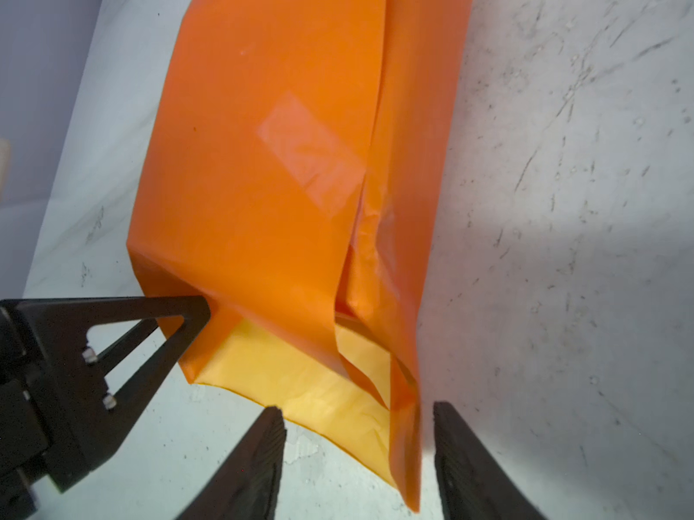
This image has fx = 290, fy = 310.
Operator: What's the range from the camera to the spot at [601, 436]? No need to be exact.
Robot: ~11 cm
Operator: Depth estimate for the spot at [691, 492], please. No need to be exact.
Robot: ~10 cm
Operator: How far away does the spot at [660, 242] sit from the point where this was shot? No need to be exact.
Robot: ~11 cm
